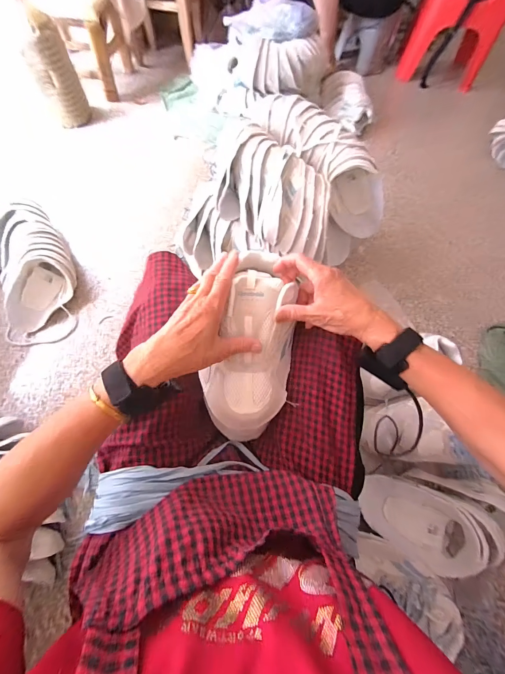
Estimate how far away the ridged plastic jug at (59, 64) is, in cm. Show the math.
Edge pixels: (24, 2), (76, 128)
Actual size ≈ 54.6 cm
Size in pixels = √((76 - 24)² + (128 - 2)²) = 136 px
Focal length ≈ 280 px
Distance = focal length · actual size / size in pixels = 280 · 54.6 / 136 = 112.4 cm
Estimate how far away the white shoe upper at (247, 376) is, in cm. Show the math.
Edge pixels: (258, 250), (235, 441)
Actual size ≈ 26.4 cm
Size in pixels = √((258 - 235)² + (441 - 250)²) = 192 px
Distance = focal length · actual size / size in pixels = 280 · 26.4 / 192 = 38.5 cm
